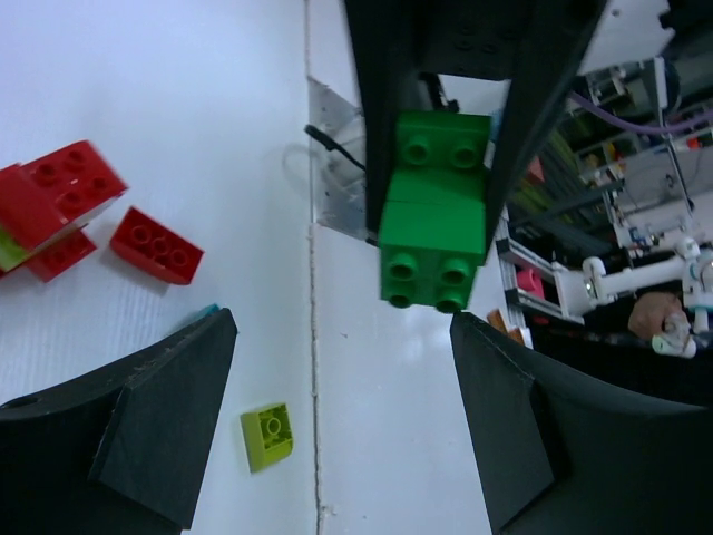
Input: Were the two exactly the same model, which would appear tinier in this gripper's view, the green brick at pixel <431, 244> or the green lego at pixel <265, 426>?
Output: The green lego.
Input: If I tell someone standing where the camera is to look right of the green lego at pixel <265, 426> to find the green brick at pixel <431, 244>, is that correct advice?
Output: Yes.
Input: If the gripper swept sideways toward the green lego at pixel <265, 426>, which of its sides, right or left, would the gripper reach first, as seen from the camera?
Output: Right.
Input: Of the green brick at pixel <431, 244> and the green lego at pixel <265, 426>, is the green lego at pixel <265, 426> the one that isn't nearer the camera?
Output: Yes.
